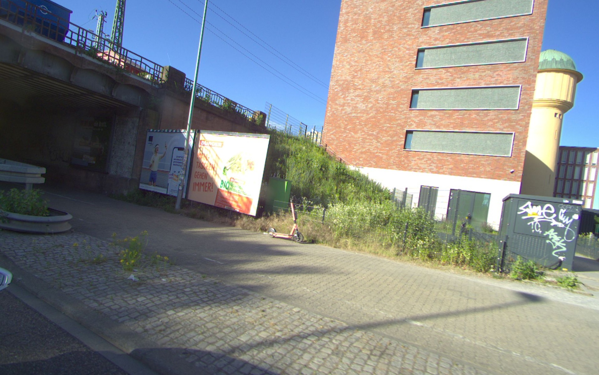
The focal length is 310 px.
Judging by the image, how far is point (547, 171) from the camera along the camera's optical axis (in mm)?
62814

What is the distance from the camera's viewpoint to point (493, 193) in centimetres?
2046

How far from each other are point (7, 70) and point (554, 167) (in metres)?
81.6

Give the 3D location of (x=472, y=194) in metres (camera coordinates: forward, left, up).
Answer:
(21.25, -11.87, 0.07)

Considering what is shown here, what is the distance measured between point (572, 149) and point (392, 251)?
89362 millimetres

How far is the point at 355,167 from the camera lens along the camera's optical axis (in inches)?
998

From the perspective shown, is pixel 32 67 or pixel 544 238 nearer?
pixel 544 238

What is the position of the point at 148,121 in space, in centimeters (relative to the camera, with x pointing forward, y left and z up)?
(1446, 715, 337)

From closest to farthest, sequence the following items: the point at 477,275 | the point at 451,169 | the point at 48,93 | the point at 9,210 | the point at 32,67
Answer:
the point at 9,210 → the point at 477,275 → the point at 32,67 → the point at 48,93 → the point at 451,169

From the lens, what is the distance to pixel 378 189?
19346 millimetres

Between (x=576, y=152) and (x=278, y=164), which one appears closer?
(x=278, y=164)

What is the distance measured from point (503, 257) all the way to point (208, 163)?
979 centimetres

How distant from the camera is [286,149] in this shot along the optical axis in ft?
64.1

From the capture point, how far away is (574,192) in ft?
235

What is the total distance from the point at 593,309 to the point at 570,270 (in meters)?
3.10

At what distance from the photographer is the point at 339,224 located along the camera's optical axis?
955 centimetres

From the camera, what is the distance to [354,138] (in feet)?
83.6

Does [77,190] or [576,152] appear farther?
[576,152]

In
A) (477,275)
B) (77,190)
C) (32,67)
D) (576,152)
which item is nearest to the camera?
(477,275)

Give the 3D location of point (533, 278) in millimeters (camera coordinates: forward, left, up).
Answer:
(7241, -5459, -1870)

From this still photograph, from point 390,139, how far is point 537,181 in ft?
186

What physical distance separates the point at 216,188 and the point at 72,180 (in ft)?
36.5

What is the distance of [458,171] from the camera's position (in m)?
21.6
